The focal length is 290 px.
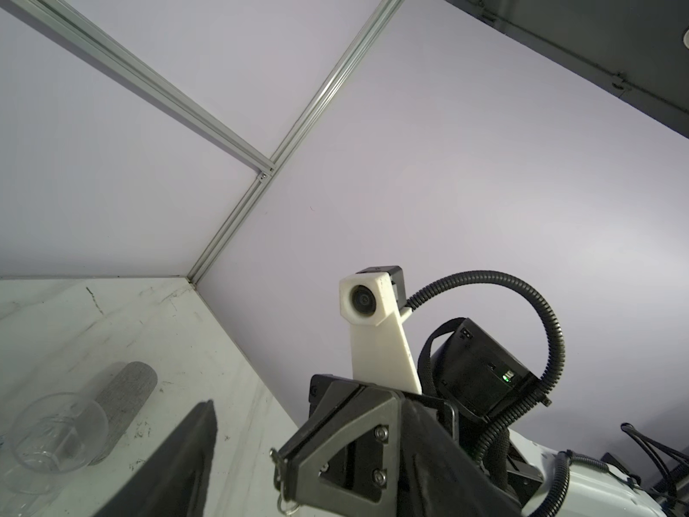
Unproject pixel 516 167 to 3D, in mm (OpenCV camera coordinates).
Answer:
(365, -184, 672)

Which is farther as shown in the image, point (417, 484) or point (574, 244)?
point (574, 244)

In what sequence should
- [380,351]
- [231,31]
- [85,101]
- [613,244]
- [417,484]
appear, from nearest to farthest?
[417,484], [380,351], [85,101], [231,31], [613,244]

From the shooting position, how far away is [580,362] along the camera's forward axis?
64.2 centimetres

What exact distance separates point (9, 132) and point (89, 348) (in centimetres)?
31.5

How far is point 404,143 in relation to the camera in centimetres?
72.7

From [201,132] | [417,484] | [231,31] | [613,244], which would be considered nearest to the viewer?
[417,484]

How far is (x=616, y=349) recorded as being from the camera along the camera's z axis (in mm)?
627

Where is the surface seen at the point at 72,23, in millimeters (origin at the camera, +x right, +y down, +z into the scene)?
(-316, -257, 300)

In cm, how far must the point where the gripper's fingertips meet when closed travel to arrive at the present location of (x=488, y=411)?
17.6

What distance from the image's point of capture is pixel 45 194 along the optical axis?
406 mm

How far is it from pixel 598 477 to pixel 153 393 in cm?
59.8

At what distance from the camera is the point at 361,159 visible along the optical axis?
75.0 cm

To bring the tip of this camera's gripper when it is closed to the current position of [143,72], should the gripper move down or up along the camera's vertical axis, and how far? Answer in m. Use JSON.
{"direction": "up", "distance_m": 0.301}

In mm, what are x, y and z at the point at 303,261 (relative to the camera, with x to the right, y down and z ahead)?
(-117, 7, 782)

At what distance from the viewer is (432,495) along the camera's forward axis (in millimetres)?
80

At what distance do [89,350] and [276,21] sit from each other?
63.2cm

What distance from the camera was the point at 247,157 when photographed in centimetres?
66.6

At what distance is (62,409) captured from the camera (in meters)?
0.293

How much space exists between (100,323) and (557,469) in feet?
2.213

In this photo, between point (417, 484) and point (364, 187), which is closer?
point (417, 484)

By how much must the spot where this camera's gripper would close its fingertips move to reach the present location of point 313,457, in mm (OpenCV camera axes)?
(-4, 38, 43)

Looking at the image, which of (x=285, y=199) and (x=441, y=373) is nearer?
(x=441, y=373)

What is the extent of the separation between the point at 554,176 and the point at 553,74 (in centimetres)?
20.1

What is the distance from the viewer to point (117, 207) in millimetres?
516

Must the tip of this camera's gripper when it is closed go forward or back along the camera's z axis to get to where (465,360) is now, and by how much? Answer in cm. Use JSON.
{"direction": "forward", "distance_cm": 14.1}

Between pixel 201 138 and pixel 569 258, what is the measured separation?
78.8cm
